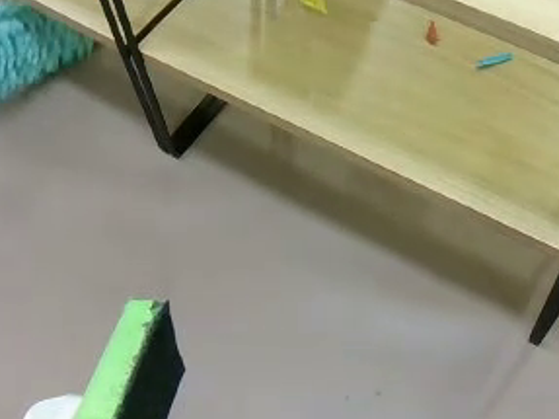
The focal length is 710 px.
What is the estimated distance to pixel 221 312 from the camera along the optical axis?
2.074 ft

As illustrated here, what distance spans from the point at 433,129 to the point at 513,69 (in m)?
0.09

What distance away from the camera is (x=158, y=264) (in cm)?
64.7

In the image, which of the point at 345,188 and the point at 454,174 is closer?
the point at 454,174

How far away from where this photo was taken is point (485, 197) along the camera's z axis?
450 mm

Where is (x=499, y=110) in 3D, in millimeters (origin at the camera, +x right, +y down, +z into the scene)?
(158, -70, 489)

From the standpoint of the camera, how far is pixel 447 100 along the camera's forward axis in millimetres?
499

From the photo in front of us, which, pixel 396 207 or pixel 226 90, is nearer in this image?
pixel 226 90

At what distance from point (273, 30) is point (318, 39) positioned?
0.04 m

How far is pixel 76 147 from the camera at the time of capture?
2.335ft

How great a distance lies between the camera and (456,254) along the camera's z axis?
0.61 meters

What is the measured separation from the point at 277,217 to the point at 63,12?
270 millimetres

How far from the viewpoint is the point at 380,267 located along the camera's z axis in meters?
0.62

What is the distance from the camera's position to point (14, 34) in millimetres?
678

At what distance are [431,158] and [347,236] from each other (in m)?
0.19

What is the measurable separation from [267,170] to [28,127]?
0.27 meters

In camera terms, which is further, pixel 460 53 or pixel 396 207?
pixel 396 207

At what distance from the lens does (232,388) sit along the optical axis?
59.2cm

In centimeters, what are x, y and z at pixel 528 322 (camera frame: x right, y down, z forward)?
(20.4, 9.7, 56.1)

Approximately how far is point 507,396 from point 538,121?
21.8 centimetres

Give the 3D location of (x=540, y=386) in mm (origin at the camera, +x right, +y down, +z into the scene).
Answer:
(204, 145, 529)
